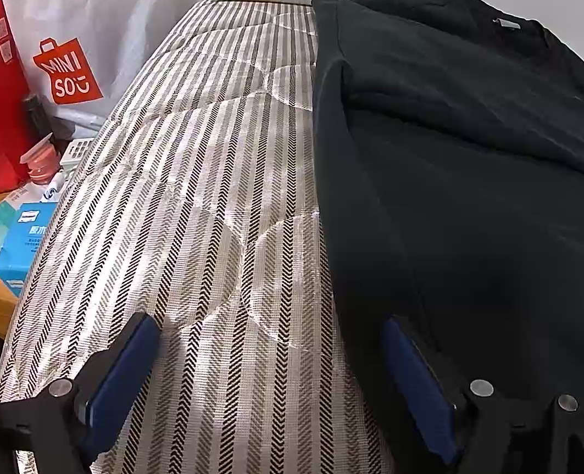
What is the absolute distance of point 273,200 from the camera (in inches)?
6.20

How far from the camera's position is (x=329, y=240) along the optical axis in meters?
0.142

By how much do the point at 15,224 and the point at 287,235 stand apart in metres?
0.292

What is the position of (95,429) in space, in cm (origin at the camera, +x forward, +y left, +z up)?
(5.9, 4.4, -4.5)

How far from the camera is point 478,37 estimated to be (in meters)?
0.334

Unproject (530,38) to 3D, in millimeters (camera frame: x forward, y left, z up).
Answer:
(344, -356, 284)

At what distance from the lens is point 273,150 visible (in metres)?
0.178

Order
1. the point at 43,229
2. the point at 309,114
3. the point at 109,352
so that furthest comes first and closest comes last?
1. the point at 43,229
2. the point at 309,114
3. the point at 109,352

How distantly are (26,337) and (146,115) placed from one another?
0.149m

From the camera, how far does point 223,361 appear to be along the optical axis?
111mm

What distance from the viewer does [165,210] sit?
14.8 cm

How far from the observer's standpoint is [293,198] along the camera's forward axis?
0.523 feet

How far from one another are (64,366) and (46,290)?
1.43 inches

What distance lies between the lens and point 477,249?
0.461 ft

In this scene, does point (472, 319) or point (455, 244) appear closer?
point (472, 319)

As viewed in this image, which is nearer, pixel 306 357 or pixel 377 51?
pixel 306 357

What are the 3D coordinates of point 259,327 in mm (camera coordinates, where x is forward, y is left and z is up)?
(120, 11, -33)

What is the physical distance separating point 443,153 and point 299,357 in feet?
0.456

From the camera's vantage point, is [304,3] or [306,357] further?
[304,3]

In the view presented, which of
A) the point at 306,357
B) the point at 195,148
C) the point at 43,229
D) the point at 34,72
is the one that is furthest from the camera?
the point at 34,72

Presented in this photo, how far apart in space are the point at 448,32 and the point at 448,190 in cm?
29.8

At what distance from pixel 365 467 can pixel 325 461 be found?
0.045 ft

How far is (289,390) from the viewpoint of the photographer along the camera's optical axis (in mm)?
108
